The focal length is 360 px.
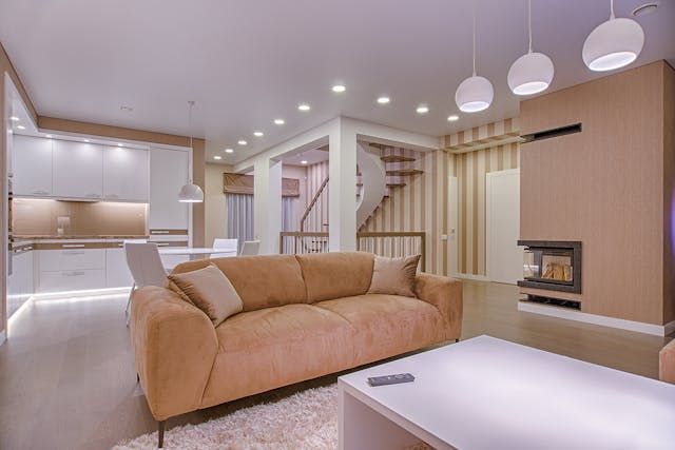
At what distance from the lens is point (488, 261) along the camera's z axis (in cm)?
700

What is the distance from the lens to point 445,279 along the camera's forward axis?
3021mm

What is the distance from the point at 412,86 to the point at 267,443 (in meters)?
3.92

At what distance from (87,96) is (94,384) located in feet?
12.4

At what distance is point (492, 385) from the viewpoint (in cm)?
146

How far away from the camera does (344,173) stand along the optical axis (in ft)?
17.4

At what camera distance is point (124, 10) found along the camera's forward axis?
2.76 metres

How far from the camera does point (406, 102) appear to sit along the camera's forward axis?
15.8 feet

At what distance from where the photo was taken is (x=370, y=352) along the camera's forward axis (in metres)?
2.48

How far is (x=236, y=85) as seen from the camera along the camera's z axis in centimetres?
426

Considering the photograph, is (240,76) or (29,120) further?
(29,120)

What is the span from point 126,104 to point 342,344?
456cm

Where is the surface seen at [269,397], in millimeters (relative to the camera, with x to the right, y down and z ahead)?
(-421, 1069, 2223)

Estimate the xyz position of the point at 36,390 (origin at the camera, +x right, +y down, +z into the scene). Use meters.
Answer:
(-1.97, 1.08, 2.35)

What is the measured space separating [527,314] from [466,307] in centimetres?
72

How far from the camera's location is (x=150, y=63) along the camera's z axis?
12.0 feet

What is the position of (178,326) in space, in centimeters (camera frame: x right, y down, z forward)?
(-78, 50, 177)

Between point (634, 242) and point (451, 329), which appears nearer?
point (451, 329)

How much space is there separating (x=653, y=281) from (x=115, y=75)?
6.03 meters

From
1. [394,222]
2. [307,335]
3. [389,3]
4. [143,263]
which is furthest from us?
[394,222]

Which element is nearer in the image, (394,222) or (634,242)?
(634,242)

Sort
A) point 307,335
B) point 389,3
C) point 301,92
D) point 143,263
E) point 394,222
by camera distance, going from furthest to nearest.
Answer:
1. point 394,222
2. point 301,92
3. point 143,263
4. point 389,3
5. point 307,335

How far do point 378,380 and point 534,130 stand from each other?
430 centimetres
